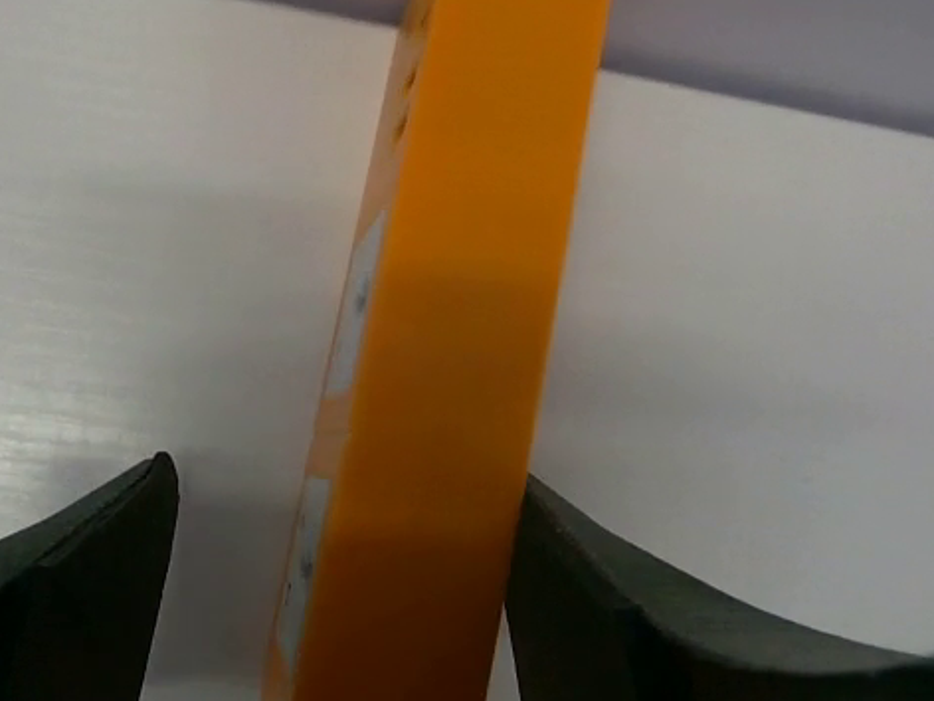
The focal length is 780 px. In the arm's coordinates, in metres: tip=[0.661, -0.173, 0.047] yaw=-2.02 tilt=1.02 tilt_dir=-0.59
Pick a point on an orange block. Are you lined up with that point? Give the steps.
Orange block: pixel (388, 616)
Spot straight below the gripper: (334, 481)
Offset right in the picture ≈ 0.003 m
Offset up in the picture ≈ -0.021 m
Picture right, in the arm's axes = (cos(yaw), sin(yaw)) = (cos(-2.02), sin(-2.02)) = (-0.434, -0.901)
Picture up, in the arm's axes = (-sin(yaw), cos(yaw)) = (0.901, -0.434)
Move = offset right × picture right + offset up × picture up = 0.003 × (-0.434, -0.901) + (-0.021) × (0.901, -0.434) = (-0.020, 0.006) m
Goal = tip + move = (0.661, -0.173) + (-0.020, 0.006) = (0.641, -0.167) m
Length of the move = √((-0.020)² + 0.006²) = 0.021 m
Lined up (within 0.02 m)? 0.021 ≥ 0.02, so no
